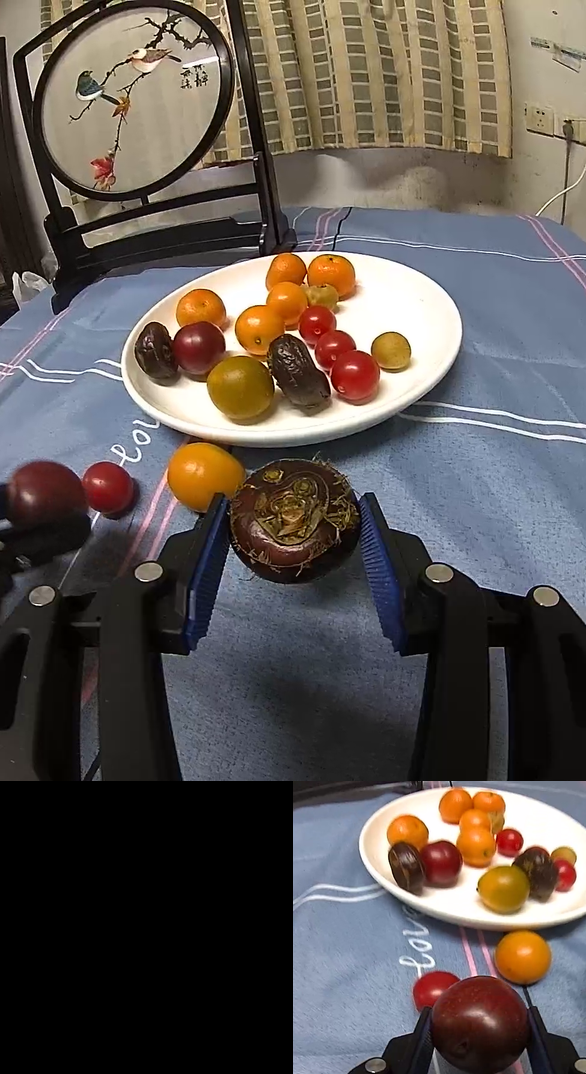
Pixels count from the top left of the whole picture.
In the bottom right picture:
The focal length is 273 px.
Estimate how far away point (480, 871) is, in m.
0.259
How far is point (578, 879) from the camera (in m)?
0.269
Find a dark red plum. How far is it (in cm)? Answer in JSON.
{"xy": [480, 1025], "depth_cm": 9.7}
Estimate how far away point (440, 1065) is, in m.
0.154
